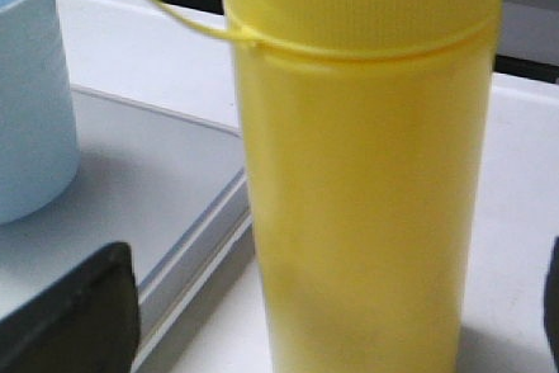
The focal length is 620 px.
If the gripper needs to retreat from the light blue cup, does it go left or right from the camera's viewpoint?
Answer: right
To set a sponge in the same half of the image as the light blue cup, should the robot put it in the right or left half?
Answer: left
